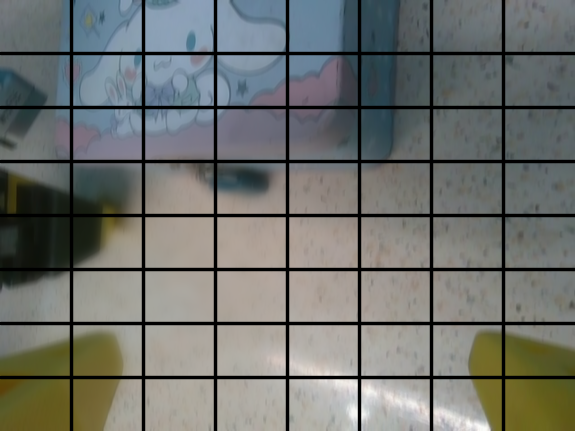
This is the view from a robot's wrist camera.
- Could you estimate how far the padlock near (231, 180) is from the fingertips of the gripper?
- roughly 4in
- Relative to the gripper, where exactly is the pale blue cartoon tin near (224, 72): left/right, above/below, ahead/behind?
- 1in left, 2in up, 3in forward
